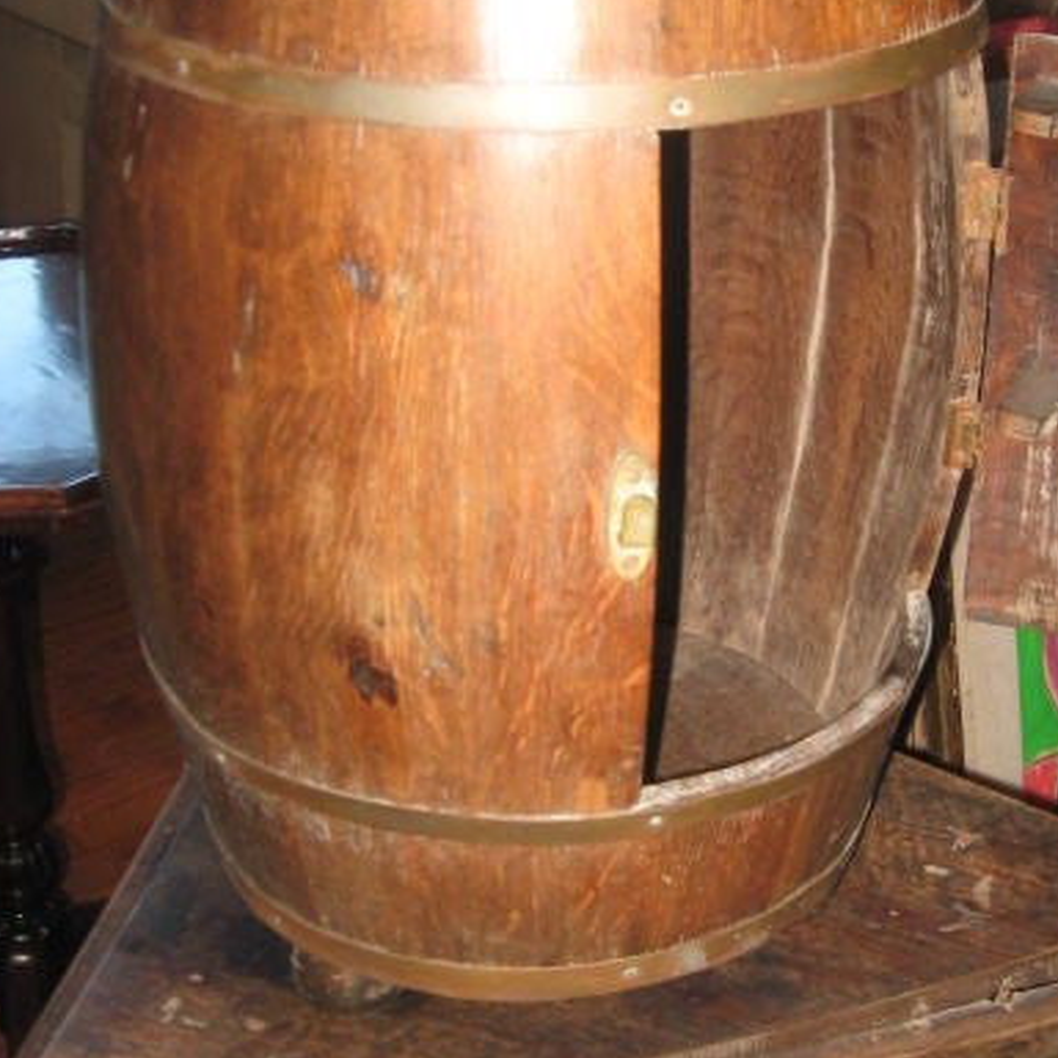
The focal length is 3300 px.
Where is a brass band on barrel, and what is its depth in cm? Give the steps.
Location: (541, 95)
Endpoints: (111, 61), (979, 45)
Span in pixels = √((979 - 111)² + (61 - 45)²) = 868 px
Physical span ≈ 33.0 cm
Distance from the camera = focal length × physical span / span in pixels = 3300 × 33.0 / 868 = 125.5 cm
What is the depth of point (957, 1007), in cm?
147.3
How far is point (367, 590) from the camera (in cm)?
130.1
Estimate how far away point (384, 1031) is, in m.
1.429
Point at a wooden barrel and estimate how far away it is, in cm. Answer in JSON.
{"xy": [538, 309], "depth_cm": 126.2}
